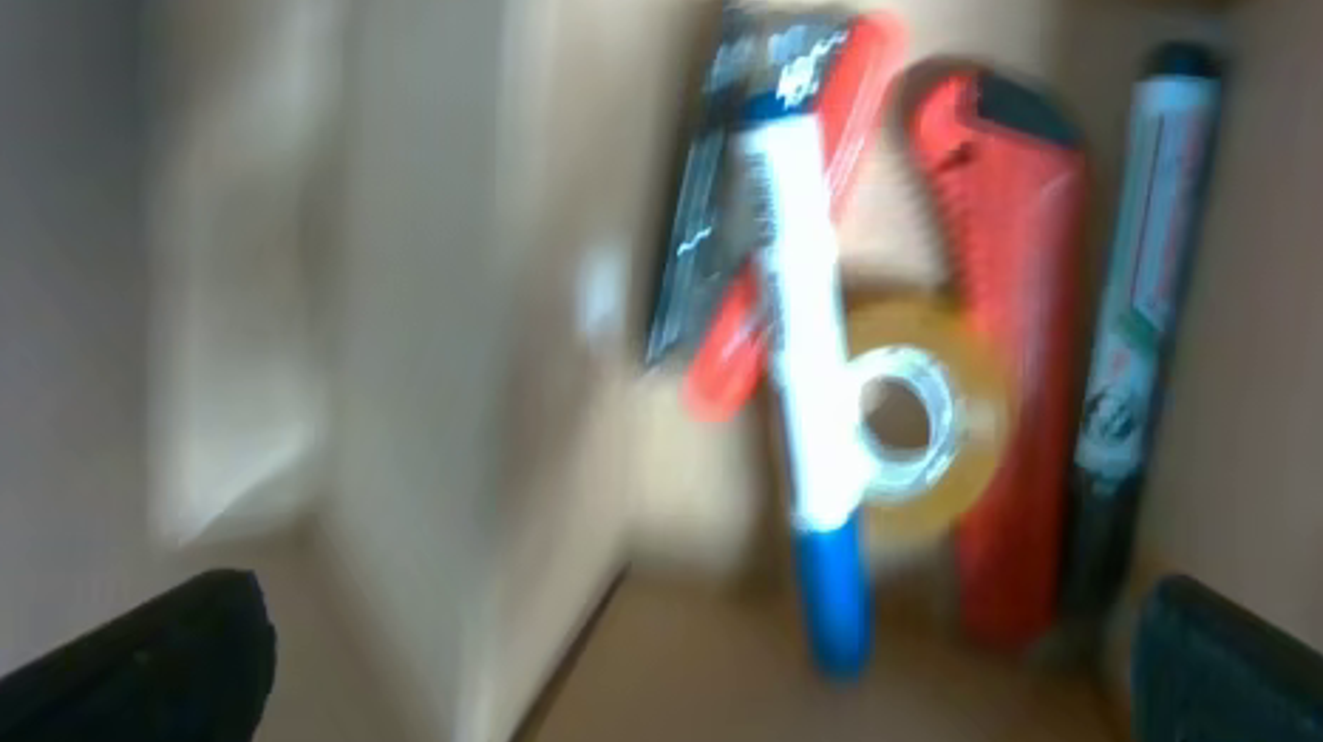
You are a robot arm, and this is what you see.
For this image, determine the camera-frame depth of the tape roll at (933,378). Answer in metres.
0.226 metres
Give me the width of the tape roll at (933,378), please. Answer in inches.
1.4 inches
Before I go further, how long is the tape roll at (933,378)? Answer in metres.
0.059 metres
